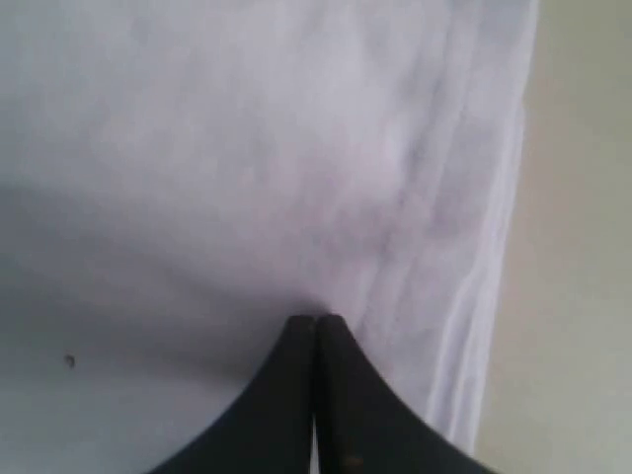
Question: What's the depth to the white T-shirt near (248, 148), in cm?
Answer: 12 cm

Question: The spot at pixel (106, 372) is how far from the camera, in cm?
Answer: 11 cm

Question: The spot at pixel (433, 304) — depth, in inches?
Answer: 5 in

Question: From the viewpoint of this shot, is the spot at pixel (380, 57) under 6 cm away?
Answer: no

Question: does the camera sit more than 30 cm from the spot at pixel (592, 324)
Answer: no

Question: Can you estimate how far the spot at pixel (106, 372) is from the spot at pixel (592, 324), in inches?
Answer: 5 in

